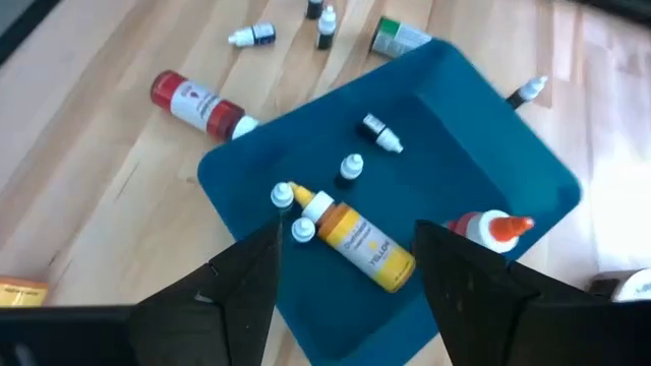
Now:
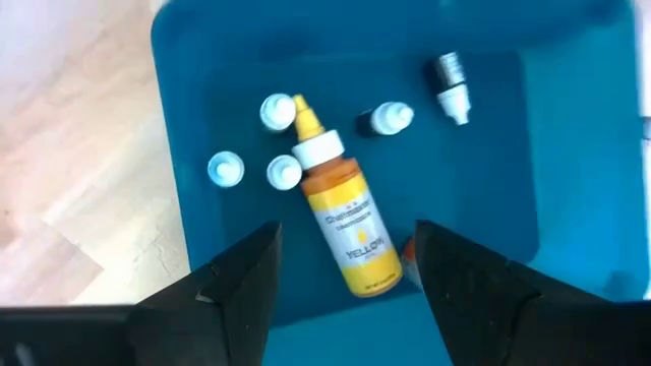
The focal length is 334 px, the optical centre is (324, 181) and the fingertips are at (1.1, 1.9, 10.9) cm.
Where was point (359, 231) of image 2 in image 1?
[369, 243]
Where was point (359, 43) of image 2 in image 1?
[309, 133]
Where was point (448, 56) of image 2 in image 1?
[367, 118]
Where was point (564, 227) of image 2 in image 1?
[512, 180]
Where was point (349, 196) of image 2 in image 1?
[350, 224]
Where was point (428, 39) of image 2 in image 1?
[348, 113]
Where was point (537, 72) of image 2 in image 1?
[429, 99]
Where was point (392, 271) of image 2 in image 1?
[406, 260]
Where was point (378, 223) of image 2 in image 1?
[379, 232]
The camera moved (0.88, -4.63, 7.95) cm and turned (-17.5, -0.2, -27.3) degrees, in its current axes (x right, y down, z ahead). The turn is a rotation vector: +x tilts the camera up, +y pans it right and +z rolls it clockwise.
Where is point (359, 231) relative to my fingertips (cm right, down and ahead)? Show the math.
Same point in image 1: (369, 243)
Lens distortion: small
Corrected for the turn = (369, 243) rotated by (17.5, 0.2, 27.3) degrees = (360, 158)
Shift in y = 158 - 231 = -73 px
Pixels from centre = 158 - 181 = -23 px
Depth = (focal length × move down - pixels from centre × move ahead) / shift = (334 × (-4.63) - (-23) × 7.95) / (-73) = (-1546.42 - (-182.85)) / (-73) = -1363.57 / (-73) = 18.7 cm
Right of the camera = (x - centre x) × depth / focal length = (359 - 324) × 18.7 / 334 = 2.0 cm
Down from the camera = (y - centre y) × depth / focal length = (231 - 181) × 18.7 / 334 = 2.8 cm
Offset = (right, down, depth) - fingertips = (2.0, 2.8, 18.7) - (1.1, 1.9, 10.9) = (0.9, 0.9, 7.8) cm
Between the fingers? no
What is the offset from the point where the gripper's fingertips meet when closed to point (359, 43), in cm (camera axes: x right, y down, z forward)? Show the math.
Same point in image 1: (309, 133)
Lens distortion: small, but the point shifts too little to triangulate reliably
Depth ≈ 20.5 cm
Right of the camera = (x - centre x) × depth / focal length = (359 - 324) × 20.5 / 334 = 2.1 cm
Down from the camera = (y - centre y) × depth / focal length = (43 - 181) × 20.5 / 334 = -8.5 cm
Offset = (right, down, depth) - fingertips = (2.1, -8.5, 20.5) - (1.1, 1.9, 10.9) = (1.0, -10.4, 9.6) cm
Between the fingers? no
